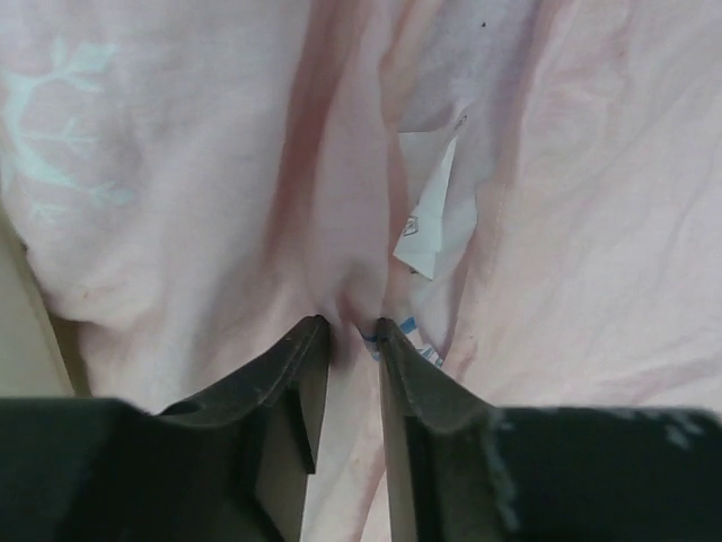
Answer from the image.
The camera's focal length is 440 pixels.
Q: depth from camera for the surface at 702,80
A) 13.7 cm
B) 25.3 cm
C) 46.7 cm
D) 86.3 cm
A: A) 13.7 cm
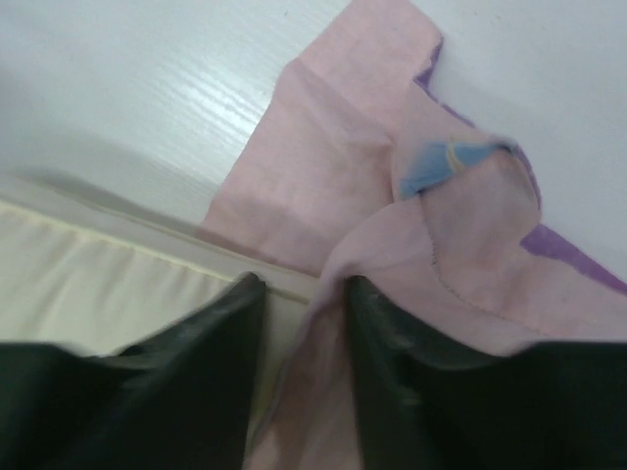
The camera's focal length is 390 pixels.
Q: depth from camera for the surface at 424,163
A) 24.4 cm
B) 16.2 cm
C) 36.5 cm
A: B) 16.2 cm
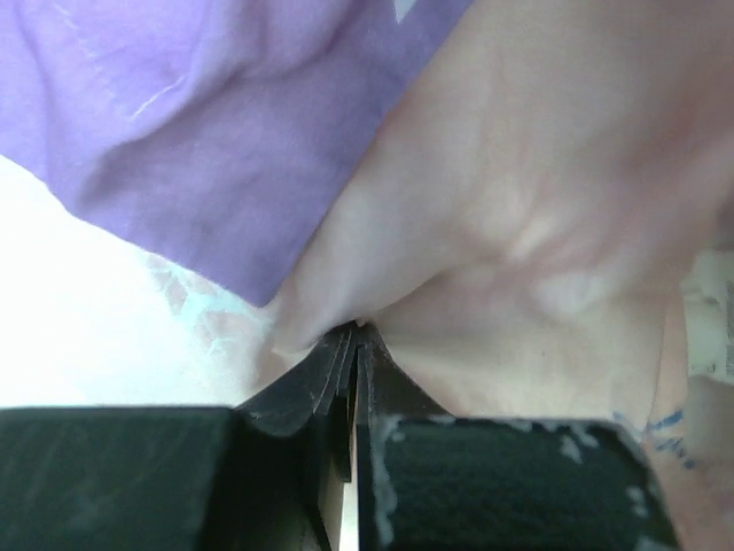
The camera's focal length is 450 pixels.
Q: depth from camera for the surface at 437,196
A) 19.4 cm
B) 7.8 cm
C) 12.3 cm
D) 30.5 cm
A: C) 12.3 cm
